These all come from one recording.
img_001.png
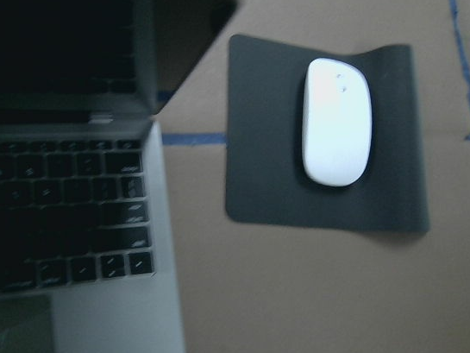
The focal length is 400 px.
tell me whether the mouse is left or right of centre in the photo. Right
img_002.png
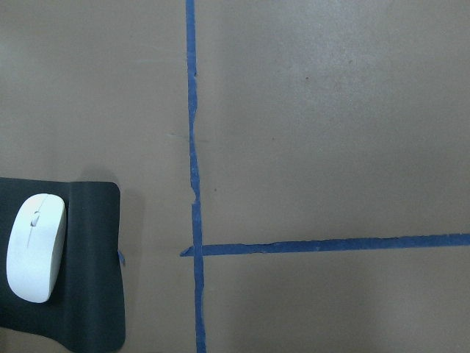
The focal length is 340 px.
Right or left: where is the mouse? Left
